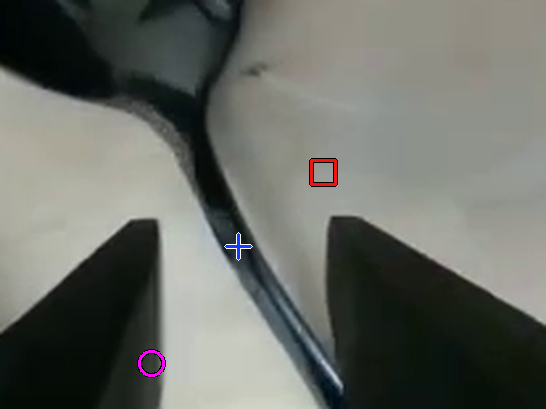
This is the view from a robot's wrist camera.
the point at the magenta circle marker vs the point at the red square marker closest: point at the magenta circle marker
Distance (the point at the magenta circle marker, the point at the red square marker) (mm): 41
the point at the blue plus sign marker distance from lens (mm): 127
